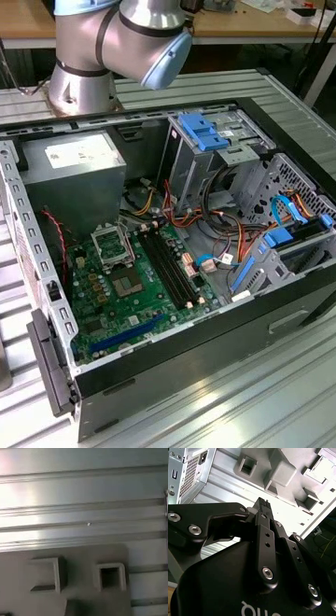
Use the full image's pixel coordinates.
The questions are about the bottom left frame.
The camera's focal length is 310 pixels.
What's the range from the camera to the grey fixture plate at pixel (x=77, y=589), in metres? A rough figure will do. Number only. -> 0.36
Estimate the camera's range to the spot at (x=139, y=588). Give it in metres. A rough figure will do. Number only. -> 0.37
Need depth of the spot at (x=46, y=471) from the camera. Give it in metres. A rough figure will do. Number only. -> 0.37
Find the distance between the spot at (x=30, y=467) and the grey fixture plate at pixel (x=77, y=589). Give it in metres. A rough figure will do. Number only. -> 0.16
Estimate the camera's range to the spot at (x=12, y=462). Give it in metres. A rough figure will do. Number only. -> 0.37
What distance is the spot at (x=82, y=536) from the camera at, in metres? A rough figure will do. Number only. -> 0.37
how far away is the spot at (x=113, y=543) from the camera in this shot
Give it in metres. A rough figure will do. Number only. -> 0.37
